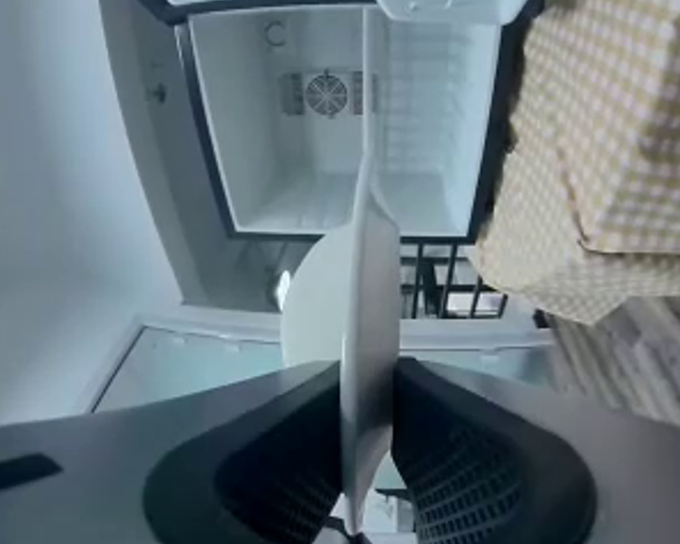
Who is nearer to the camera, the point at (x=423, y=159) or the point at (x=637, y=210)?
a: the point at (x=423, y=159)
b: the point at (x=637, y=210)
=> b
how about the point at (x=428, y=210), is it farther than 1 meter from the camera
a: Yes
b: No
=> b
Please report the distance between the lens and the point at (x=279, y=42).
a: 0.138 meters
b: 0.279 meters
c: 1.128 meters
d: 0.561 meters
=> d
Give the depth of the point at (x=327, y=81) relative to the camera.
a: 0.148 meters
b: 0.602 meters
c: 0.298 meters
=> b
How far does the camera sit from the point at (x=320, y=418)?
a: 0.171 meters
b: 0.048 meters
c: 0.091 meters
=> c
